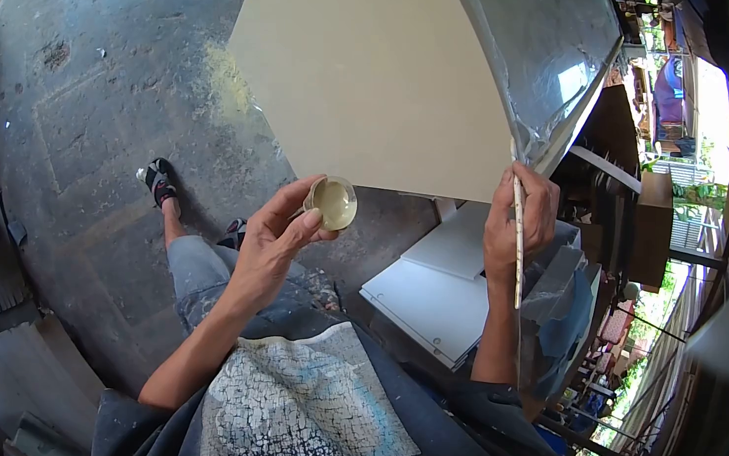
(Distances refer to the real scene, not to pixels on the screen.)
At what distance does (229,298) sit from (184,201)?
0.998 m

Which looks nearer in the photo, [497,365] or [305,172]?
[497,365]

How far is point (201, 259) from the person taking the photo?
0.631 metres

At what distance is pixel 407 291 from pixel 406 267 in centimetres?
15.9

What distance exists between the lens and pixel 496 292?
328 mm

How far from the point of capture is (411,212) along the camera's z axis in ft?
5.458

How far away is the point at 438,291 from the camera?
1442mm

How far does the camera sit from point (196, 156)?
1.072 metres

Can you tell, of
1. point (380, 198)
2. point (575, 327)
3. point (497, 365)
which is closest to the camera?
point (497, 365)

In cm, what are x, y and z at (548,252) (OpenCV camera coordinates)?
(97.9, 13.9, 137.9)

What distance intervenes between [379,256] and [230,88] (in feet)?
3.707

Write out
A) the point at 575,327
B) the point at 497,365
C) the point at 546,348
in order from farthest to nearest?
1. the point at 575,327
2. the point at 546,348
3. the point at 497,365

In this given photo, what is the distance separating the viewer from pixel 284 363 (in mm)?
329

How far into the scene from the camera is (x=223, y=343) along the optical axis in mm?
297

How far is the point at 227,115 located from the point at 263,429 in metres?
1.214

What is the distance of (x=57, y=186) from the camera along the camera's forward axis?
73.9 centimetres

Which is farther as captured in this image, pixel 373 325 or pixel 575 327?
pixel 373 325

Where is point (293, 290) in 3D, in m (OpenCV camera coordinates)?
(-0.124, 0.112, 0.519)

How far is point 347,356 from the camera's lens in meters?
0.353

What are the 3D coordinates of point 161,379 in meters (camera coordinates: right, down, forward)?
(-0.228, 0.183, 0.261)

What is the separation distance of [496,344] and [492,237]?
0.148 meters

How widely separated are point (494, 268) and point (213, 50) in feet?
4.362

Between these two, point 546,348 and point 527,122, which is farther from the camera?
point 546,348
